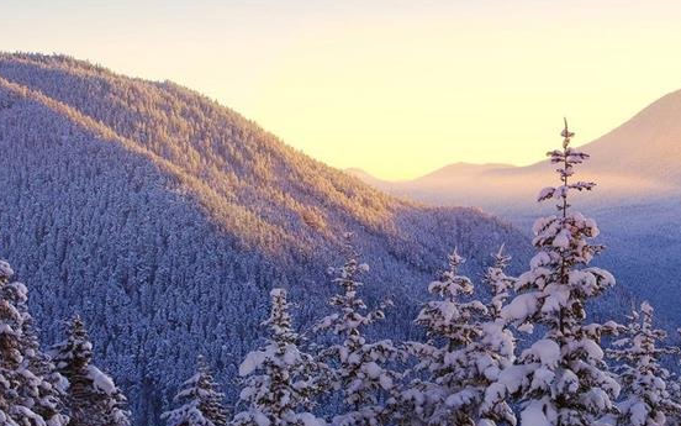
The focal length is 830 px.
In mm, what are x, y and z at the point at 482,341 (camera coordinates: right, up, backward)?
(3250, -2924, -18746)

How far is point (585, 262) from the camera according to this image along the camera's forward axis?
14917 mm

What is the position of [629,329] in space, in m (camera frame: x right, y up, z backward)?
(6.94, -2.78, -19.64)

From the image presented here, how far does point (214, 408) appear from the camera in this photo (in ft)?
106

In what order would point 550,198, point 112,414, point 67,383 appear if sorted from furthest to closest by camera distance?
point 112,414 > point 67,383 > point 550,198

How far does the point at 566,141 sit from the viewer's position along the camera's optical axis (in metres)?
15.5

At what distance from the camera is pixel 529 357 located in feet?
48.2

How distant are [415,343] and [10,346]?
9.67m

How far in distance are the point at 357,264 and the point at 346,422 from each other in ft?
13.6

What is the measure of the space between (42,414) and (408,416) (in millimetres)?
10807

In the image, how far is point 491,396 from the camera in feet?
49.6

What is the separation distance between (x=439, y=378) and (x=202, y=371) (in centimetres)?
1489

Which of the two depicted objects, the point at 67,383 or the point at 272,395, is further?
the point at 67,383

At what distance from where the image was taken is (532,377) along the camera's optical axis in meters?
14.6

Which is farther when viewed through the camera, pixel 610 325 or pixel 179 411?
pixel 179 411

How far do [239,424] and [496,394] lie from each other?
5024 millimetres

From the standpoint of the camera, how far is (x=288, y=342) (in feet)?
55.2

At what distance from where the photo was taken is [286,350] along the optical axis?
1653 cm

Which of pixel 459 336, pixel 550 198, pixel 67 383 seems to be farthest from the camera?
pixel 67 383

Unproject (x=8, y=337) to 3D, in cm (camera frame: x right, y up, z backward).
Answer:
(-777, -292, -1961)

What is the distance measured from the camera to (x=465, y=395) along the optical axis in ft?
58.7

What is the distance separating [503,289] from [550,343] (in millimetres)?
5037

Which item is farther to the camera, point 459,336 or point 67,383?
point 67,383
